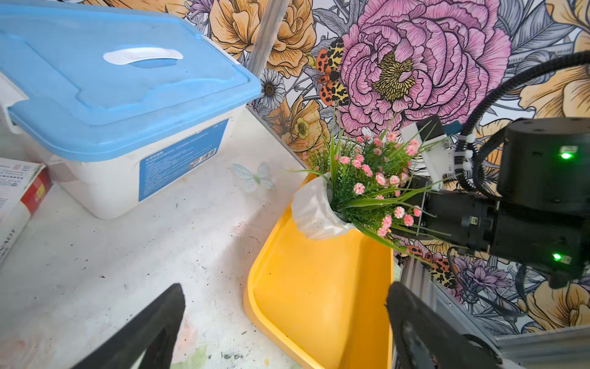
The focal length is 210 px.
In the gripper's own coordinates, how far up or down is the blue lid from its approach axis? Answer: Up: 2.1 inches
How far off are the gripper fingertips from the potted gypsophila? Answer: 6.3 inches
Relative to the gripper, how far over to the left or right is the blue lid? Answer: Left: 7.7 inches
